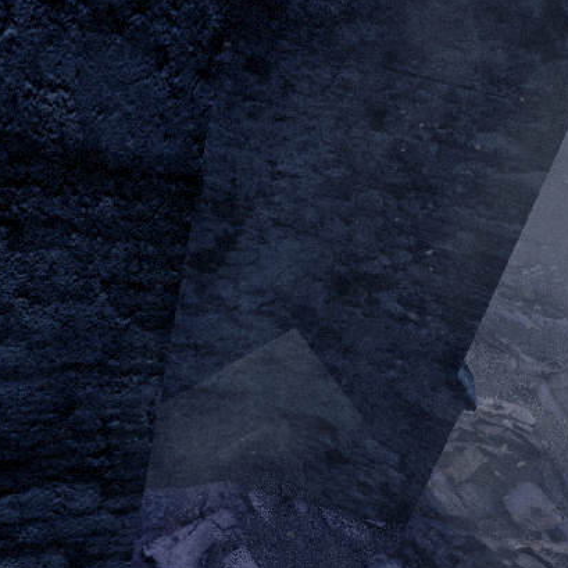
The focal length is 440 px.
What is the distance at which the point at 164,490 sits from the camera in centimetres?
505

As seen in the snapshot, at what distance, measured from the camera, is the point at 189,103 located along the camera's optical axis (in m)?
0.99

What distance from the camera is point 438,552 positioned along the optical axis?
4907 millimetres

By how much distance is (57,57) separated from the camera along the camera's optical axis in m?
0.85

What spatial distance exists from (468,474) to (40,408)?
601cm

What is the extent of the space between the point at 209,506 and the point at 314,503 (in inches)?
47.9

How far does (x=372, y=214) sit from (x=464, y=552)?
140 inches

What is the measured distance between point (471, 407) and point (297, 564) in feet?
7.21

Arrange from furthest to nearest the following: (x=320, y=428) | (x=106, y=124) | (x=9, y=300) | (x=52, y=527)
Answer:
(x=320, y=428), (x=52, y=527), (x=9, y=300), (x=106, y=124)

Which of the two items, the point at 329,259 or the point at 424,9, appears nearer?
the point at 424,9

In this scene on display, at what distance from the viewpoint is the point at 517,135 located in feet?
11.7

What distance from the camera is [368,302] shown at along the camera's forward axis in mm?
4351

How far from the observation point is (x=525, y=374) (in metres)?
9.46

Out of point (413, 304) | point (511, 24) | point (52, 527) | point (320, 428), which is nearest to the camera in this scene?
point (52, 527)

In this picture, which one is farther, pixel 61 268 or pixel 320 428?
pixel 320 428

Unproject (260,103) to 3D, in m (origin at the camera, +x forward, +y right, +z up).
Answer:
(3.43, -0.20, 1.43)

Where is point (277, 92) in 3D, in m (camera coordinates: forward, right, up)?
(3.44, -0.07, 1.51)

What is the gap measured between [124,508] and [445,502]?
196 inches

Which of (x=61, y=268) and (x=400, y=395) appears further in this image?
(x=400, y=395)

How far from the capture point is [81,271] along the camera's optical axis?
108 cm

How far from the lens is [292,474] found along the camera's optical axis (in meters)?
5.27

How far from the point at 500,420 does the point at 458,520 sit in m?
2.71

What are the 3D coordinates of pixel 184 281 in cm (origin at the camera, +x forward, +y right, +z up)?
(393, -92, 3)
